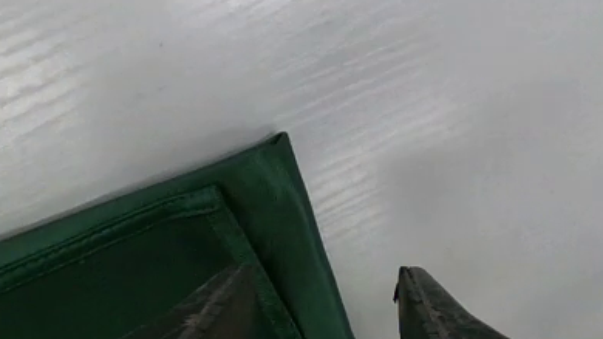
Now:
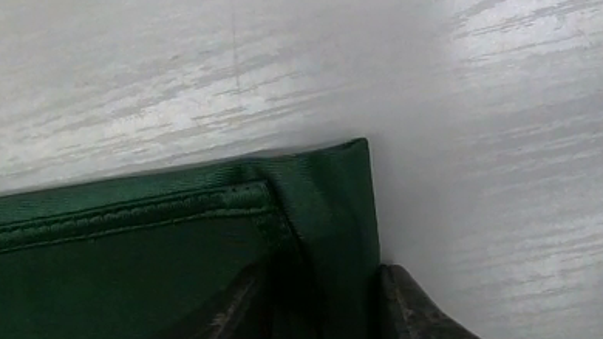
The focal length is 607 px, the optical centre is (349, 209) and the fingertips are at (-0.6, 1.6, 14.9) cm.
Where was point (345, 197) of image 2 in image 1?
[282, 188]
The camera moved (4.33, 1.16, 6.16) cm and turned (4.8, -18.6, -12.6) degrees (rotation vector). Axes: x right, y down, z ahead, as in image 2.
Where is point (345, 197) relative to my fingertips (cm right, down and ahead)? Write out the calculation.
Same point in image 1: (282, 188)
Lens distortion: small
Corrected for the turn = (282, 188) rotated by (-4.8, 18.6, 12.6) degrees = (481, 247)
Parallax in x = 481 - 345 = 136 px
Pixels from centre = 481 - 349 = 132 px
Depth = (focal length · move right - pixels from centre · move ahead) / parallax = (607 · 4.33 - 132 · 6.16) / 136 = (2628.31 - 813.12) / 136 = 1815.19 / 136 = 13.3 cm
Right of the camera = (x - centre x) · depth / focal length = (345 - 349) · 13.3 / 607 = -0.1 cm
Down from the camera = (y - centre y) · depth / focal length = (197 - 209) · 13.3 / 607 = -0.3 cm
Offset = (right, down, depth) - fingertips = (-0.1, -0.3, 13.3) - (-0.6, 1.6, 14.9) = (0.5, -1.9, -1.6) cm
Between the fingers? no
